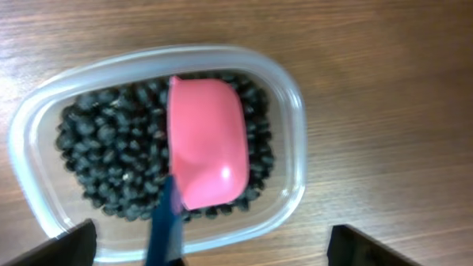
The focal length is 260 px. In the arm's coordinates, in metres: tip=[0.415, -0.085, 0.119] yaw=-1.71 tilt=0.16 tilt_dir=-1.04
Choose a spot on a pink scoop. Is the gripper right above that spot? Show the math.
Pink scoop: at (209, 163)
Spot straight below the gripper: (207, 186)
Error right in the image ≈ 0.001 m
Error up in the image ≈ 0.012 m
Image right, in the arm's axes = (cos(yaw), sin(yaw)) = (cos(-1.71), sin(-1.71)) = (-0.139, -0.990)
Image up, in the arm's axes = (-sin(yaw), cos(yaw)) = (0.990, -0.139)
Move = error right × image right + error up × image up = 0.001 × (-0.139, -0.990) + 0.012 × (0.990, -0.139) = (0.012, -0.003) m
Goal = tip + move = (0.415, -0.085) + (0.012, -0.003) = (0.427, -0.088) m
Distance to move = √(0.012² + (-0.003)²) = 0.012 m
Lined up (within 0.02 m)? 0.012 < 0.02, so yes
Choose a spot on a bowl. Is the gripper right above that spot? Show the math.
Bowl: at (51, 187)
Spot straight below the gripper: (207, 186)
Error right in the image ≈ -0.089 m
Error up in the image ≈ -0.011 m
Image right, in the arm's axes = (cos(yaw), sin(yaw)) = (cos(-1.71), sin(-1.71)) = (-0.139, -0.990)
Image up, in the arm's axes = (-sin(yaw), cos(yaw)) = (0.990, -0.139)
Move = error right × image right + error up × image up = -0.089 × (-0.139, -0.990) + (-0.011) × (0.990, -0.139) = (0.001, 0.090) m
Goal = tip + move = (0.415, -0.085) + (0.001, 0.090) = (0.416, 0.005) m
Distance to move = √(0.001² + 0.090²) = 0.090 m
Lined up (within 0.02 m)? 0.090 ≥ 0.02, so no
